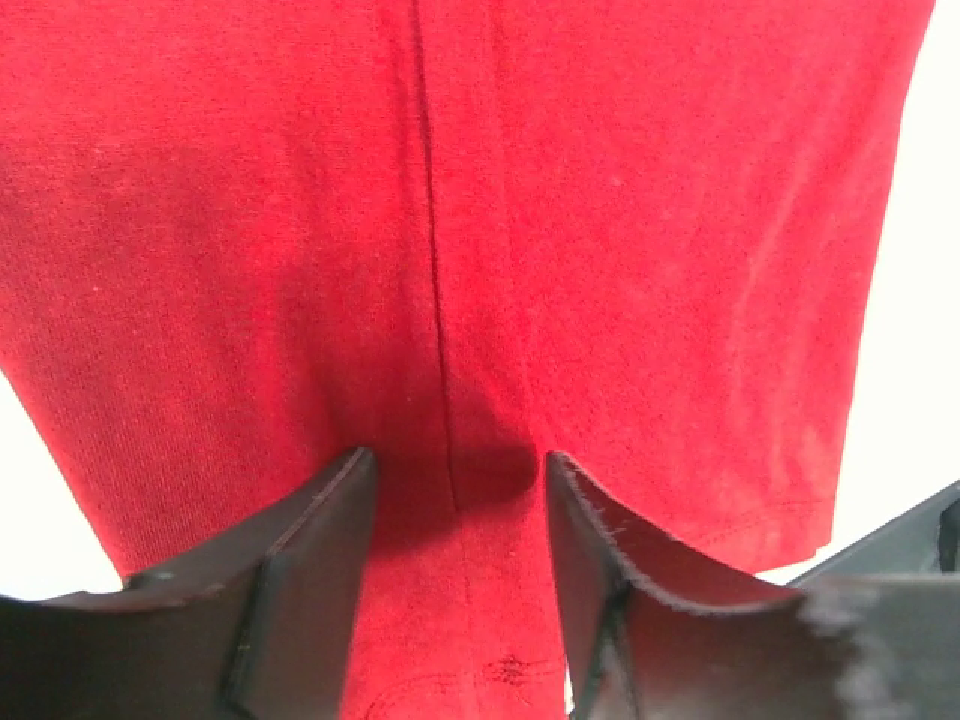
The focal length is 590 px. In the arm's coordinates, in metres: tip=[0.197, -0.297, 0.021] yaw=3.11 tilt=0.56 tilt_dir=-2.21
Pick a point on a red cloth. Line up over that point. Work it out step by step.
Red cloth: pixel (468, 239)
Spot straight below the gripper: (456, 459)
Error right in the picture ≈ 0.004 m
Error up in the picture ≈ 0.055 m
Picture right, in the arm's axes = (cos(yaw), sin(yaw)) = (cos(3.11), sin(3.11)) = (-1.000, 0.032)
Picture up, in the arm's axes = (-sin(yaw), cos(yaw)) = (-0.032, -1.000)
Move = error right · picture right + error up · picture up = 0.004 · (-1.000, 0.032) + 0.055 · (-0.032, -1.000) = (-0.006, -0.055) m
New position = tip + move = (0.197, -0.297) + (-0.006, -0.055) = (0.191, -0.352) m
Length of the move = √((-0.006)² + (-0.055)²) = 0.055 m
Lined up to begin with (within 0.02 m)? 0.055 ≥ 0.02, so no
